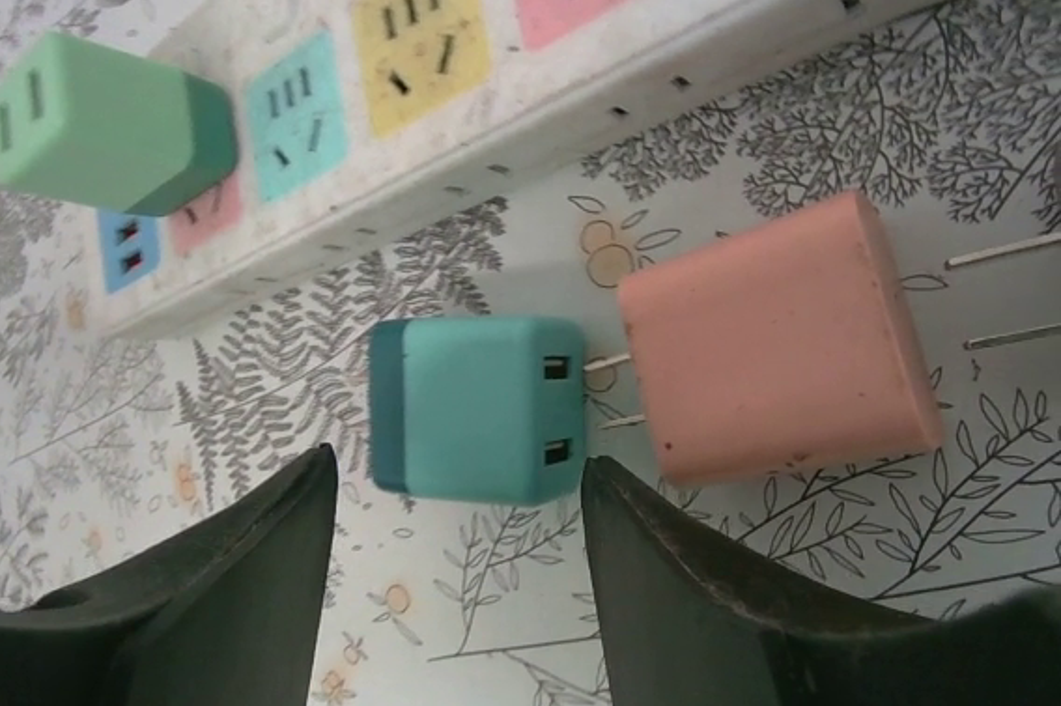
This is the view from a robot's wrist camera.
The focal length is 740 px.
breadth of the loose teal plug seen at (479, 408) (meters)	0.05
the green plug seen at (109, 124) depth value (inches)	7
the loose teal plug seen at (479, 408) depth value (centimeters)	15
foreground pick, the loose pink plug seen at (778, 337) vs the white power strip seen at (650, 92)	loose pink plug
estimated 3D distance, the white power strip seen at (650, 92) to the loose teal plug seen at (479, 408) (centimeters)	7
